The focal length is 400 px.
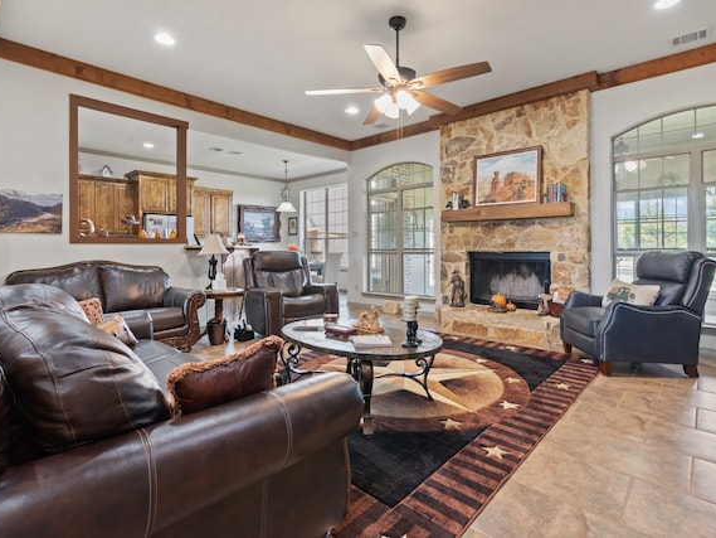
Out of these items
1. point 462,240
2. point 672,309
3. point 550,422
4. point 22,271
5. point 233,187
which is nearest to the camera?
point 550,422

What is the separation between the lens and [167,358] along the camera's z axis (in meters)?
2.37

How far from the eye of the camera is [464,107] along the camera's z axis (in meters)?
5.49

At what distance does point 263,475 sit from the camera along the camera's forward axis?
1.08 m

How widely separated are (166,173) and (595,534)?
827 cm

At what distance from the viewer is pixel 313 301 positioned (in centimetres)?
477

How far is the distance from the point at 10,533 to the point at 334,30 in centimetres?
377

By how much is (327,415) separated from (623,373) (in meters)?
3.09

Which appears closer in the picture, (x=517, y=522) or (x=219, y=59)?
(x=517, y=522)

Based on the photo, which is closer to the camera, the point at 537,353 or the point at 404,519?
the point at 404,519

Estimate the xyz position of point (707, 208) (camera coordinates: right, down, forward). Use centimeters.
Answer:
(356, -62, 399)

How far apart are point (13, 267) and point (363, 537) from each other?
417 centimetres

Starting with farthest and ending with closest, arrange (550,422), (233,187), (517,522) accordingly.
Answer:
(233,187) → (550,422) → (517,522)

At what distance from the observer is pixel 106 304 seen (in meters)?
3.94

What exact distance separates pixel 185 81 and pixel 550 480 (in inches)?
195

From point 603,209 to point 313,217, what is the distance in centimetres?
664

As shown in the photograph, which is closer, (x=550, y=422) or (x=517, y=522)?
(x=517, y=522)

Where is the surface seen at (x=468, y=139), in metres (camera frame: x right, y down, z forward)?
(1.56, -1.82, 5.57)

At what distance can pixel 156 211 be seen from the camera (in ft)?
24.0

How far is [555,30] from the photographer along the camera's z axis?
11.5ft

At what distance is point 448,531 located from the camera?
1.48 metres

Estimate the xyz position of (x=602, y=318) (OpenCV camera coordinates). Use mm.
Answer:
(2061, 413, 3325)

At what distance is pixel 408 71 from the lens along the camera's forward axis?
11.0ft
